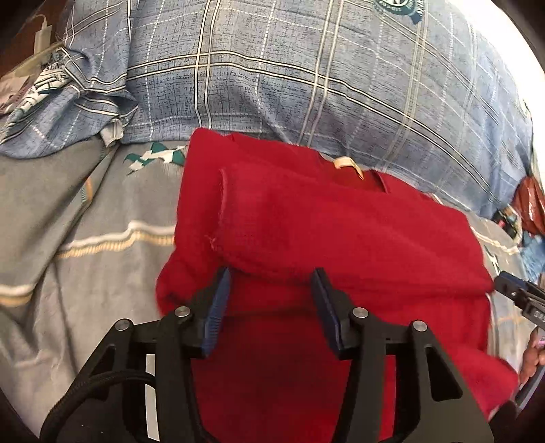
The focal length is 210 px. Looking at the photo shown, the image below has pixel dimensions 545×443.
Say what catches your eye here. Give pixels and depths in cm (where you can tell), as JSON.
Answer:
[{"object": "tan neck label", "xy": [347, 164], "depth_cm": 24.8}, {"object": "small red garment", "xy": [341, 239]}, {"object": "large blue plaid pillow", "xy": [307, 75], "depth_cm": 20.4}, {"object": "grey bedsheet", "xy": [85, 222]}]

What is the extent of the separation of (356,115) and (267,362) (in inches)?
11.34

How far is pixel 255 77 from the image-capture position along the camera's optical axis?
0.667 feet

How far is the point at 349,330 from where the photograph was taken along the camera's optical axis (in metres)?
0.067

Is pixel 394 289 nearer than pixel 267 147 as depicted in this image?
Yes

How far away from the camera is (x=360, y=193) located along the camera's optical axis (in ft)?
0.581

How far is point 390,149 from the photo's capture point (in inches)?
10.76

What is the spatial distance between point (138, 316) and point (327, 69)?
0.311m

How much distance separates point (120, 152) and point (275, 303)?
26.9 cm

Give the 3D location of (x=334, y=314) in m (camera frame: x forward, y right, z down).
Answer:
(0.076, 0.026, 0.036)

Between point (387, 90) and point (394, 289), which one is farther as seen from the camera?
point (387, 90)

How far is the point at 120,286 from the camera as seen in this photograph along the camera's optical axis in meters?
0.119

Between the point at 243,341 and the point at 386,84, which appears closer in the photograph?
the point at 243,341

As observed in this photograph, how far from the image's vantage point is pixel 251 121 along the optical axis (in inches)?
9.66

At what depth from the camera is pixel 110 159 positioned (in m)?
0.204

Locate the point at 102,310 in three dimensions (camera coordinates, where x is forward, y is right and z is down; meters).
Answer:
(0.105, -0.120, 0.061)

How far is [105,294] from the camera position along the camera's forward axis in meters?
0.113

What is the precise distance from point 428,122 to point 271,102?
255 mm
